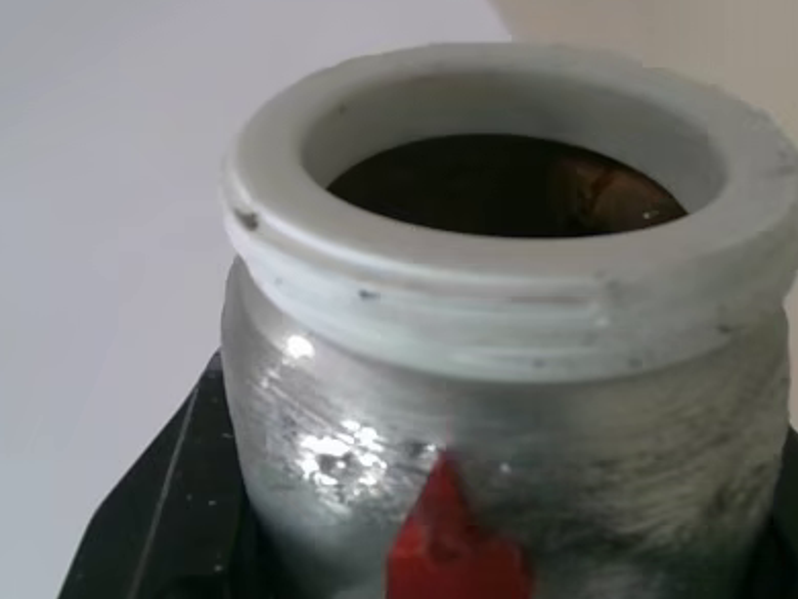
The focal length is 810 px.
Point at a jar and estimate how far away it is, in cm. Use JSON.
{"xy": [600, 377], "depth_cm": 5.2}
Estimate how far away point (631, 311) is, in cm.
5.1
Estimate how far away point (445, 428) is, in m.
0.054
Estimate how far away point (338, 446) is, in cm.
5.7
